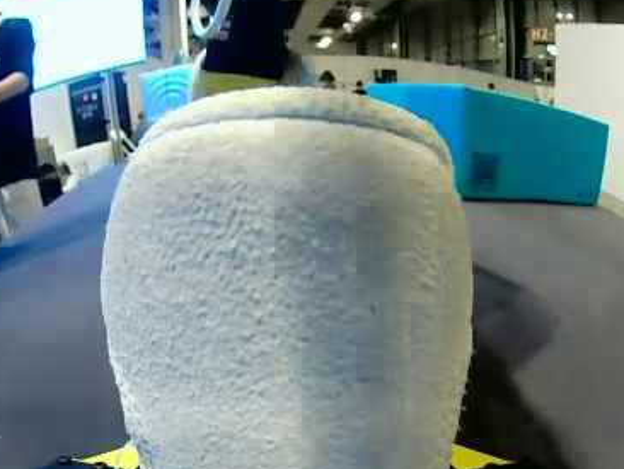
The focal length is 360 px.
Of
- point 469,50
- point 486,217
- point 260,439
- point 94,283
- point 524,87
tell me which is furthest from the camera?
point 469,50

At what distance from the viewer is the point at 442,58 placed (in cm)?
624.9

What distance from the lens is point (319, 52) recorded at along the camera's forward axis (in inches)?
245.42

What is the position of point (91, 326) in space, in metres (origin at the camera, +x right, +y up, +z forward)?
(-0.147, -0.055, 0.201)

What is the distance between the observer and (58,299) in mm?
235

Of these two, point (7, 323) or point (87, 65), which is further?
point (87, 65)

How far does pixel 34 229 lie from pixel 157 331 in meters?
0.540

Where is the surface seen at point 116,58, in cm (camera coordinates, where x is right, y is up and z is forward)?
(-98.4, 98.7, 153.6)

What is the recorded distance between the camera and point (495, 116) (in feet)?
1.251

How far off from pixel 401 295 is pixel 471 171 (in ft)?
1.334

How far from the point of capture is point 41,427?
121 mm

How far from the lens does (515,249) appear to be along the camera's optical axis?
29.2 centimetres

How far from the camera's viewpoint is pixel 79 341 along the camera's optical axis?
186 millimetres

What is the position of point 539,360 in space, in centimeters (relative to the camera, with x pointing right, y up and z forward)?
(12.8, -6.2, 16.1)

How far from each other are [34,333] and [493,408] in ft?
0.951

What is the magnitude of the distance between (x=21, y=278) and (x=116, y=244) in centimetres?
34.3

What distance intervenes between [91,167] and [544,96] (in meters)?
6.987

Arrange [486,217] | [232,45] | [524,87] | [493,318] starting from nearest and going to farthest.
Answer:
1. [232,45]
2. [493,318]
3. [486,217]
4. [524,87]

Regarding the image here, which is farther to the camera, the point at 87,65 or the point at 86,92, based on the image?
the point at 86,92

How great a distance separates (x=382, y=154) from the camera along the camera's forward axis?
0.185 ft

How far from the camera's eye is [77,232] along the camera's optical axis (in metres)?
0.382

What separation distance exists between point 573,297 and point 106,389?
317 mm
